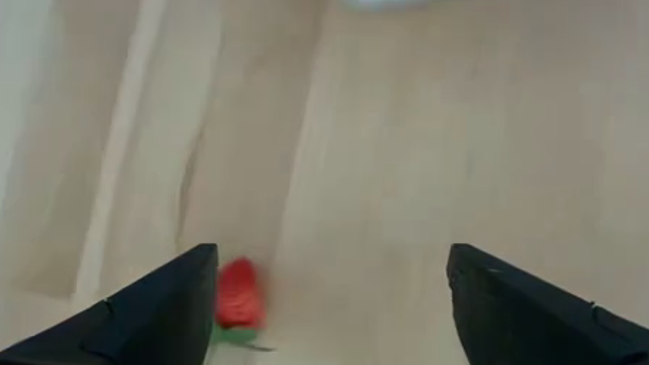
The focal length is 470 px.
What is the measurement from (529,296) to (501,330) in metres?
0.010

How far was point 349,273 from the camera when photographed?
0.699 ft

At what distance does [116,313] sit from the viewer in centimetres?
6.8

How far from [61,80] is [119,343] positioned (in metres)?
0.209

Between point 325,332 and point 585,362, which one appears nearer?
point 585,362

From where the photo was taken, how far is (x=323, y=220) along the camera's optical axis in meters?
0.217

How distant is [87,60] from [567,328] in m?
0.235

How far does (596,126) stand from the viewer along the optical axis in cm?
21.9

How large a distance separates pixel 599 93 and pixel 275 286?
6.75 inches

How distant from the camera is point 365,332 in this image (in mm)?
209

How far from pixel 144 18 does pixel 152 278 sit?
187mm

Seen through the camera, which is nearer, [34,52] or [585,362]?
[585,362]

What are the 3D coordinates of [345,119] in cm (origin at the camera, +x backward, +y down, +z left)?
(-22.3, -3.0, -0.9)

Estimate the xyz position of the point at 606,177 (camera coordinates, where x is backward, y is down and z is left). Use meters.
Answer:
(-0.215, -0.002, -0.124)

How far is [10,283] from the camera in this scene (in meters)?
0.214

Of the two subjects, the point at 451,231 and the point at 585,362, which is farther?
the point at 451,231

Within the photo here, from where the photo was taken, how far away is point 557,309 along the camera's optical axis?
2.92 inches

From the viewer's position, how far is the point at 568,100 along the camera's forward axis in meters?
0.221

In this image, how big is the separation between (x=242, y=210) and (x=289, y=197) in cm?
2.3

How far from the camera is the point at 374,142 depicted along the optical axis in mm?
221

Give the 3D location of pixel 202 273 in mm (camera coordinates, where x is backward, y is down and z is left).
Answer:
(-87, 17, 23)
